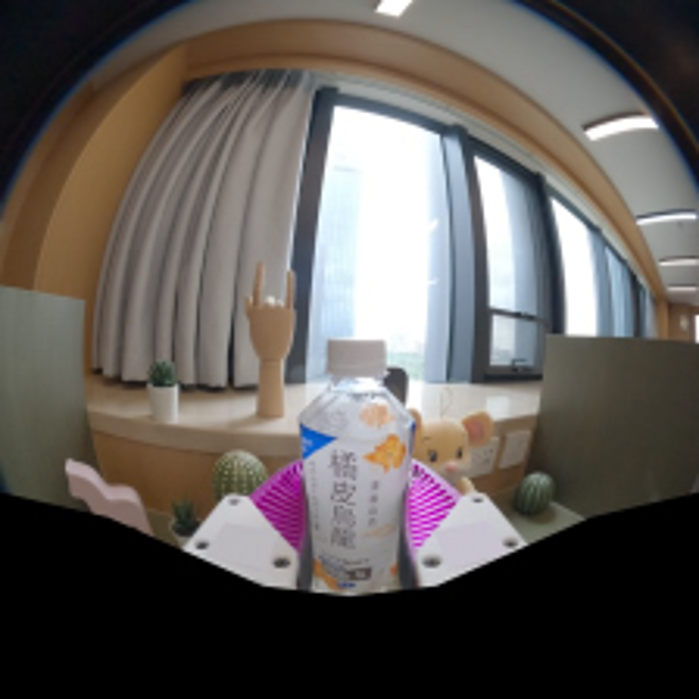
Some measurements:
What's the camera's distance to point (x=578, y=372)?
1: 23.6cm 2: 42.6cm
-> 2
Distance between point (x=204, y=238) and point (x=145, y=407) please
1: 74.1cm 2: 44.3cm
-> 2
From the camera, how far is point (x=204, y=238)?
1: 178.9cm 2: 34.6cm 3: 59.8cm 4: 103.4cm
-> 3
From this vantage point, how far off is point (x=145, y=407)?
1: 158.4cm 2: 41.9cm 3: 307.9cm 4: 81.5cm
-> 2
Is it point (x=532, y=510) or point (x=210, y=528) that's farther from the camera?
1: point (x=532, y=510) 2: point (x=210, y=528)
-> 1
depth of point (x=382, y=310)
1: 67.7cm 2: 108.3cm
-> 2
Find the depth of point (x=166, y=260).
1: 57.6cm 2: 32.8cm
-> 1
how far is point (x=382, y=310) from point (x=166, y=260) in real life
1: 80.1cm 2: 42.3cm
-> 1
